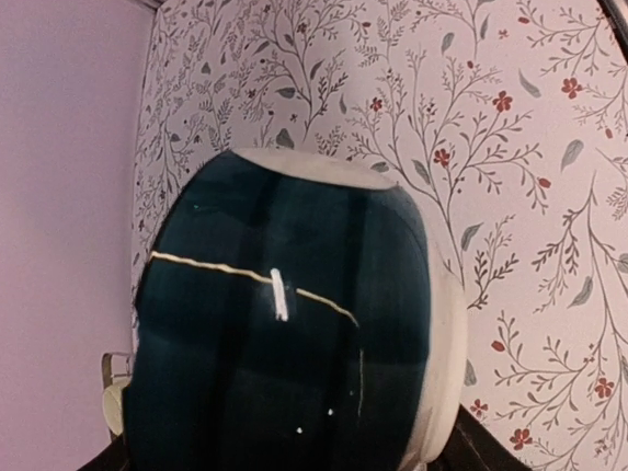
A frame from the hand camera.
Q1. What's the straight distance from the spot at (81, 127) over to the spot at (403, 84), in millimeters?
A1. About 546 mm

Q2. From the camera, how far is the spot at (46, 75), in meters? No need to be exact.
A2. About 0.50 m

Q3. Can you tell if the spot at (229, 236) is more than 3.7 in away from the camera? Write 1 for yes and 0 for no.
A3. 0

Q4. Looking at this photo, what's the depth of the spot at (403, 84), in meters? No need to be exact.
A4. About 0.33 m

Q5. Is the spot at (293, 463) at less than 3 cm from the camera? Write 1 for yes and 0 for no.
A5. 0

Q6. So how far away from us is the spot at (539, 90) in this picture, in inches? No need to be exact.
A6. About 10 in

